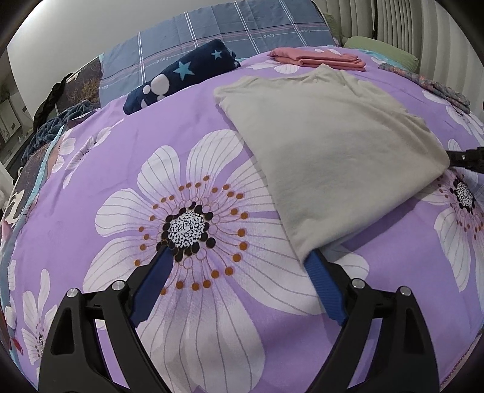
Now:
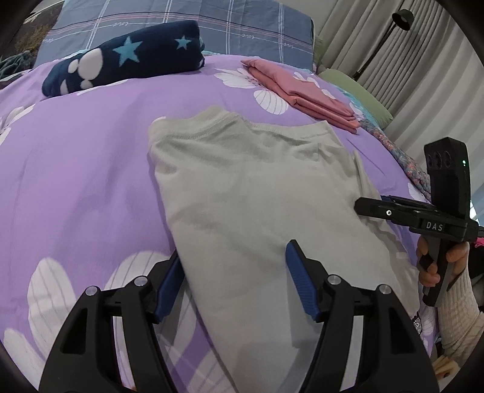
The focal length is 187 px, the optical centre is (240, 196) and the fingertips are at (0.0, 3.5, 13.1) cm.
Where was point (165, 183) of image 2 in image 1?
[226, 108]
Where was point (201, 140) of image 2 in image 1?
[240, 87]
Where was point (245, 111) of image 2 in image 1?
[266, 75]
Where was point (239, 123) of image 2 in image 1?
[260, 78]
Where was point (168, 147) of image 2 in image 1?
[223, 93]
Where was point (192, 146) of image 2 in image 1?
[236, 90]
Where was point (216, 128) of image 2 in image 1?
[247, 82]
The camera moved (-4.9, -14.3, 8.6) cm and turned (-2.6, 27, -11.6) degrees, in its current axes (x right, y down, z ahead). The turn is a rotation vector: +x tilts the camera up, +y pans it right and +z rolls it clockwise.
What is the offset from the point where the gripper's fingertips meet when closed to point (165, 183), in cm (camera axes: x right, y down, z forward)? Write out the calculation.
In image 1: (226, 108)
Lens distortion: too large to triangulate
Depth: about 12.0 cm
Right of the camera: about -5.1 cm
Down from the camera: about -0.9 cm
From the fingertips = (right, down, depth) - fingertips = (-5.1, -0.9, 12.0) - (0.0, 3.5, 13.1) = (-5.1, -4.4, -1.1) cm
Is that point where the fingertips would close? no
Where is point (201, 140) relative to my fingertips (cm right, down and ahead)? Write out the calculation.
In image 1: (240, 87)
Lens distortion: too large to triangulate
Depth: about 14.9 cm
Right of the camera: about -3.2 cm
Down from the camera: about -4.7 cm
From the fingertips = (right, down, depth) - fingertips = (-3.2, -4.7, 14.9) - (0.0, 3.5, 13.1) = (-3.2, -8.2, 1.8) cm
Is that point where the fingertips would close? no
